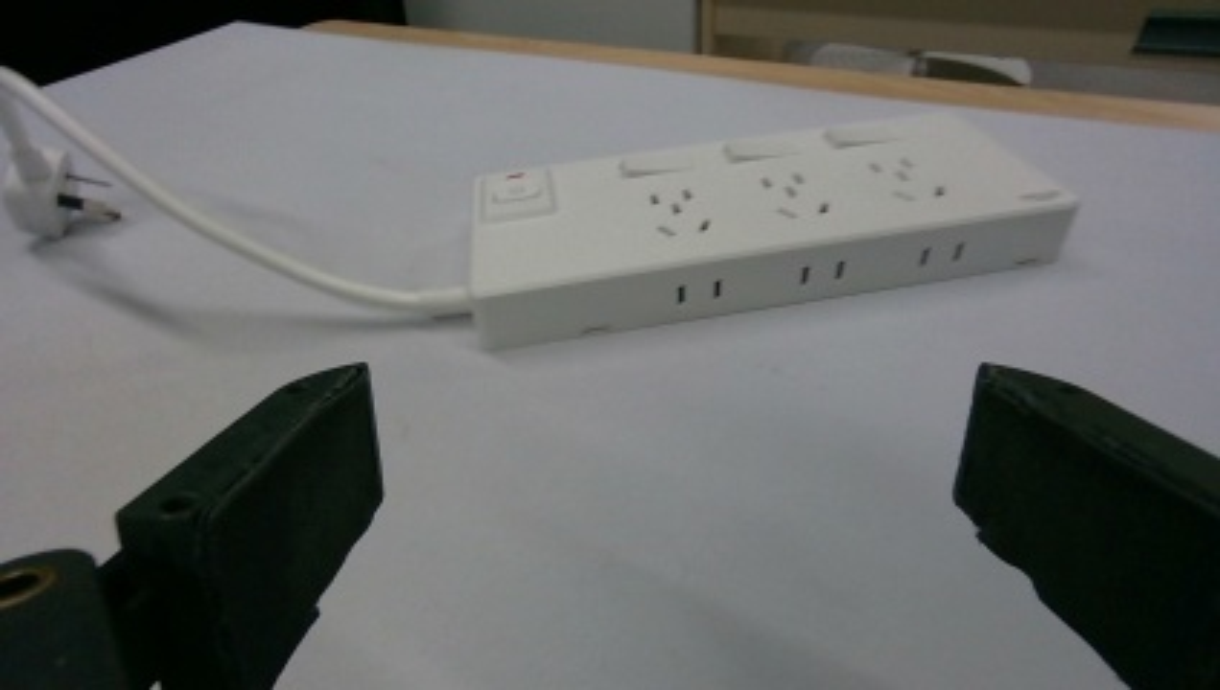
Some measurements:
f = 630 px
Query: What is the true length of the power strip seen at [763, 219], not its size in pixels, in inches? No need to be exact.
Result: around 8 in
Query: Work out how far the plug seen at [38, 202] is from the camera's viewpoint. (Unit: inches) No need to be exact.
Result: around 11 in
